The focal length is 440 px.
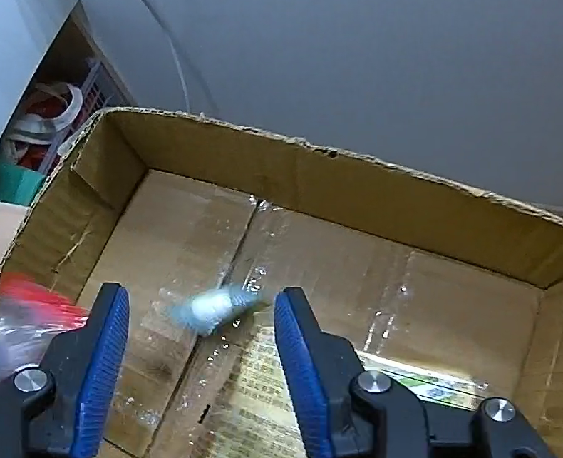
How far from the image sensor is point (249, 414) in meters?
0.166

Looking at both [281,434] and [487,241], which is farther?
[487,241]

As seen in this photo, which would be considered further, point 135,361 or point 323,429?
point 135,361

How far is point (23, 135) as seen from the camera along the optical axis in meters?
0.603

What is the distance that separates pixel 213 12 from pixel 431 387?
55.5cm

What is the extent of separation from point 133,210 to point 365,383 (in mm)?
196

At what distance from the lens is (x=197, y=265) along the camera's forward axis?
0.225 m

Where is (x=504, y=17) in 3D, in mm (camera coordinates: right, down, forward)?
(294, -248, 455)

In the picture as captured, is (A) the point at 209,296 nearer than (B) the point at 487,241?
No

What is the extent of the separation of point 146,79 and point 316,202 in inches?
24.80

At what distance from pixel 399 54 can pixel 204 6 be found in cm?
27.9

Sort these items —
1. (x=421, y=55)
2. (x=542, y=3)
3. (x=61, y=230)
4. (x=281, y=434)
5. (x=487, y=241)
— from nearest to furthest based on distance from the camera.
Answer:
(x=281, y=434)
(x=487, y=241)
(x=61, y=230)
(x=542, y=3)
(x=421, y=55)

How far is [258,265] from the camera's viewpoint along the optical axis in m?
0.224

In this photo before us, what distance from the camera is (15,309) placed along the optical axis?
14.4 cm

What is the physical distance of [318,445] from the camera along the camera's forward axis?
0.077m

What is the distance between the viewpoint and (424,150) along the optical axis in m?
0.766

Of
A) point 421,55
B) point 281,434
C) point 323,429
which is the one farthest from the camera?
point 421,55

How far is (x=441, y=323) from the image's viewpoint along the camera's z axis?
0.655ft

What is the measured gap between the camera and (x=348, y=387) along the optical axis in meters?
0.084

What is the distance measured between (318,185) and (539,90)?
1.774ft

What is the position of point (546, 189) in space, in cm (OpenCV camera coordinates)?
(55.2, -6.4, 78.4)

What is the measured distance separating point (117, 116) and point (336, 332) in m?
0.151

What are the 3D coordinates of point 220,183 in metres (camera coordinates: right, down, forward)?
(-0.033, -0.025, 0.237)
